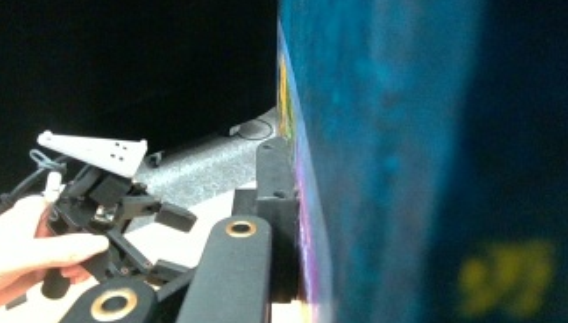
[INFO] nearest to cam (the spot at pixel <100, 74>|the spot at pixel <207, 120>): The spot at pixel <100, 74>.
[INFO] the spot at pixel <188, 216> z distance from camera: 411 millimetres.
[INFO] the spot at pixel <144, 67> depth value: 1294 millimetres.
[INFO] depth at the spot at pixel <109, 276>: 310 millimetres.
[INFO] the spot at pixel <149, 239> range from camera: 480 millimetres.
[INFO] Euclidean the spot at pixel <100, 74>–the spot at pixel <207, 120>: 495 millimetres.
